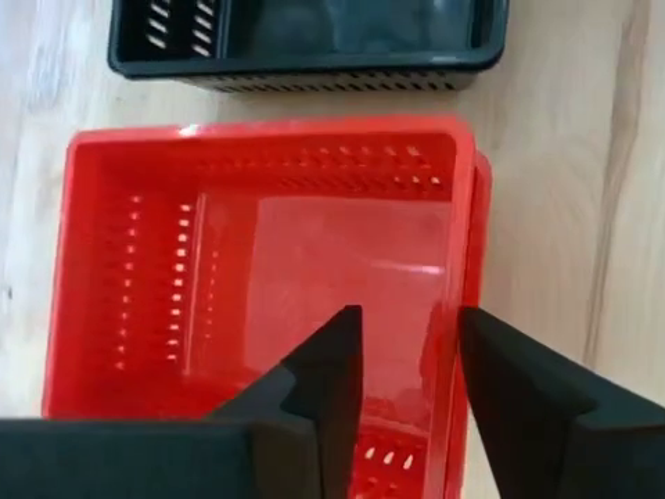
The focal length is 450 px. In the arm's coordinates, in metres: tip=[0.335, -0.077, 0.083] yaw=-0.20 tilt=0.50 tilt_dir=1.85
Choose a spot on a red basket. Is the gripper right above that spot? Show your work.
Red basket: pixel (248, 226)
Where the gripper would land: (442, 315)
Gap right in the image: about -0.090 m
Gap up in the image: about 0.042 m
Image right, in the arm's axes = (cos(yaw), sin(yaw)) = (cos(-0.20), sin(-0.20)) = (0.980, -0.199)
Image up, in the arm's axes = (-sin(yaw), cos(yaw)) = (0.199, 0.980)
Move = gap right * image right + gap up * image up = -0.090 * (0.980, -0.199) + 0.042 * (0.199, 0.980) = (-0.080, 0.059) m
Goal = tip + move = (0.335, -0.077) + (-0.080, 0.059) = (0.255, -0.018) m
Length of the move = sqrt((-0.080)^2 + 0.059^2) = 0.099 m
Lined up (within 0.02 m)? 0.099 >= 0.02, so no
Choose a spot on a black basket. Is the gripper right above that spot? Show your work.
Black basket: pixel (230, 46)
Where the gripper would land: (442, 315)
Gap right in the image: about -0.105 m
Gap up in the image: about 0.135 m
Image right, in the arm's axes = (cos(yaw), sin(yaw)) = (cos(-0.20), sin(-0.20)) = (0.980, -0.199)
Image up, in the arm's axes = (-sin(yaw), cos(yaw)) = (0.199, 0.980)
Move = gap right * image right + gap up * image up = -0.105 * (0.980, -0.199) + 0.135 * (0.199, 0.980) = (-0.076, 0.153) m
Goal = tip + move = (0.335, -0.077) + (-0.076, 0.153) = (0.259, 0.076) m
Length of the move = sqrt((-0.076)^2 + 0.153^2) = 0.171 m
Lined up (within 0.02 m)? 0.171 >= 0.02, so no
